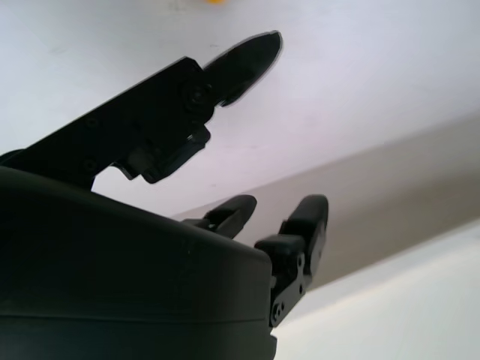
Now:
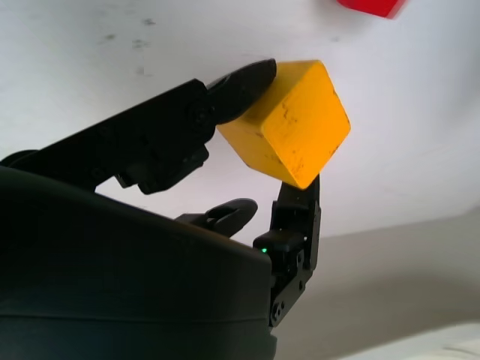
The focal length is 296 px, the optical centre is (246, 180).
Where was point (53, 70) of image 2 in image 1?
[99, 23]
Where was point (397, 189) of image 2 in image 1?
[431, 83]
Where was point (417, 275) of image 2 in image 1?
[460, 172]
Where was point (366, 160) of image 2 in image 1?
[396, 57]
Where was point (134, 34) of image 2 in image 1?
out of view
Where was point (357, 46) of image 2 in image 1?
out of view
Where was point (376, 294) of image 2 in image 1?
[421, 197]
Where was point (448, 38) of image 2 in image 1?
out of view
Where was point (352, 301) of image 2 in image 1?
[397, 207]
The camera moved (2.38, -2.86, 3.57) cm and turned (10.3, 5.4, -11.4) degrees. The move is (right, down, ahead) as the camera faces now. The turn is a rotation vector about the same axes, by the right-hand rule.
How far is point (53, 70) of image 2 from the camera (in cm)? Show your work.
Match in image 1: (99, 23)
Lens distortion: small
With the camera's turn undone = (99, 23) rotated by (-10.3, -5.4, 11.4) degrees = (105, 53)
Shift in x = 105 - 53 = 52 px
Pixels from centre = 105 - 246 = -141 px
Depth = (focal length * move right - pixels from centre * move ahead) / shift = (296 * 2.38 - (-141) * 3.57) / 52 = (704.48 - (-503.37)) / 52 = 1207.85 / 52 = 23.2 cm
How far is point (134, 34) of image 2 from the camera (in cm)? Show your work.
Match in image 1: out of view, so can't triangulate
Depth: about 21.7 cm
